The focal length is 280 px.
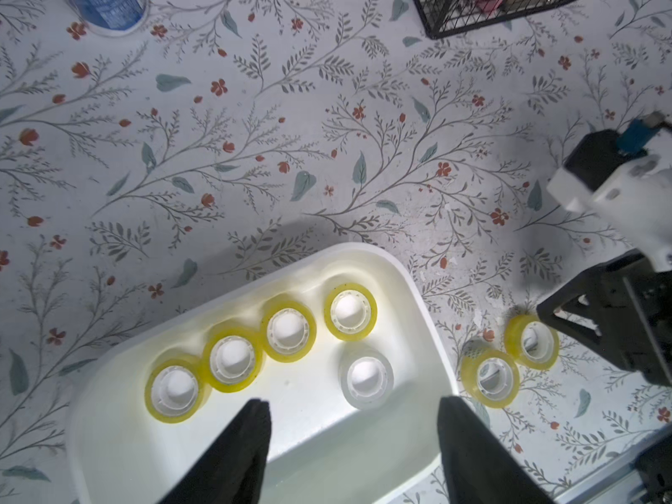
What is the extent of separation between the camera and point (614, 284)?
0.159 meters

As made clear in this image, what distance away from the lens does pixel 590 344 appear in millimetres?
192

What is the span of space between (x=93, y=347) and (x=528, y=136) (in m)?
0.471

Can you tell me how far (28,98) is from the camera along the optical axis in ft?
0.909

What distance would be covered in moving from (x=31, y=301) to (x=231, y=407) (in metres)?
0.189

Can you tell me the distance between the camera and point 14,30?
0.935 feet

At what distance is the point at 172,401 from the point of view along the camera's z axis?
0.800 feet

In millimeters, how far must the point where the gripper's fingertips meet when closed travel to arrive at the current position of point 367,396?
165

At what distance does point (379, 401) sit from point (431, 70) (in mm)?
327

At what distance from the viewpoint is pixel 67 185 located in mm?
269

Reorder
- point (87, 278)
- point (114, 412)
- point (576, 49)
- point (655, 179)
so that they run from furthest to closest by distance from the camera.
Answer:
point (576, 49)
point (87, 278)
point (114, 412)
point (655, 179)

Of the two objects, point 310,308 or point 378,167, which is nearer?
point 310,308

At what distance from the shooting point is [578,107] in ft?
1.043

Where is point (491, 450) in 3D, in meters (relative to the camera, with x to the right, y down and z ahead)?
(0.038, 0.045, 0.067)

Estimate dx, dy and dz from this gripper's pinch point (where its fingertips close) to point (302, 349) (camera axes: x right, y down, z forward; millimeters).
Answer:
(-33, 29, 151)

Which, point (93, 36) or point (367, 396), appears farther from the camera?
point (93, 36)

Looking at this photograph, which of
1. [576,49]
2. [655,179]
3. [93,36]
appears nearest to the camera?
[655,179]

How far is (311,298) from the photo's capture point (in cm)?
26.6

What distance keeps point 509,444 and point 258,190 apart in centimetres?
33.3

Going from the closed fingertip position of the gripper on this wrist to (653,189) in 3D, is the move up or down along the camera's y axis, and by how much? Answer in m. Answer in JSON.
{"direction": "up", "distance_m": 0.085}

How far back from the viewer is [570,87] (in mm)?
321

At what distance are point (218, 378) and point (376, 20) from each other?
0.378 meters

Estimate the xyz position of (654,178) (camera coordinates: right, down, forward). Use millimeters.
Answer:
(191, -41, 158)

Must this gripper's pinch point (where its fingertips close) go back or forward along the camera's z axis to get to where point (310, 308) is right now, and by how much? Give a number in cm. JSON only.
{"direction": "forward", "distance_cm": 16.9}

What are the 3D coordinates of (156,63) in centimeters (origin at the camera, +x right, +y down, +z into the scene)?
(-17.8, -17.6, 29.0)

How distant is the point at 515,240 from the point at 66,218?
1.414 ft

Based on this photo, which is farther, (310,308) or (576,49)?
(576,49)
